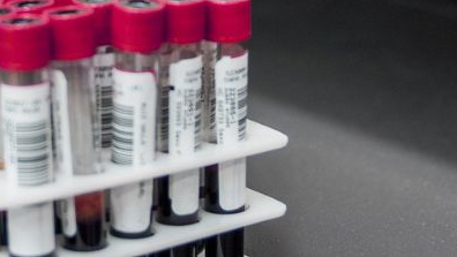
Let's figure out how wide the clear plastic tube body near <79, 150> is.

Around 13 mm.

